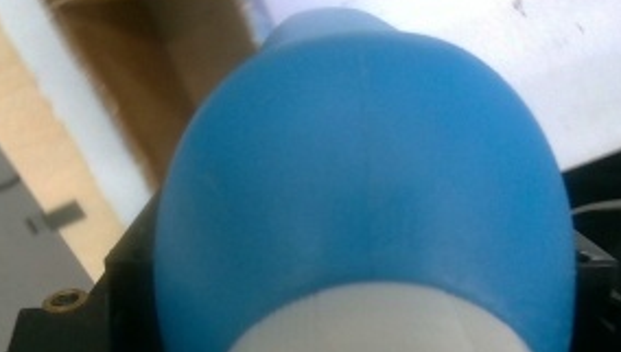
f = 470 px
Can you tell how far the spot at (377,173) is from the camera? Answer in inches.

2.5 inches

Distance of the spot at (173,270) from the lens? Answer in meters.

0.070 meters

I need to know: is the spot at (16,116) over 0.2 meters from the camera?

yep

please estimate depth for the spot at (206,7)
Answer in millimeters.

398 millimeters

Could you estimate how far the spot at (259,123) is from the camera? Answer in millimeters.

69 millimeters

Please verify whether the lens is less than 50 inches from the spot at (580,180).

yep

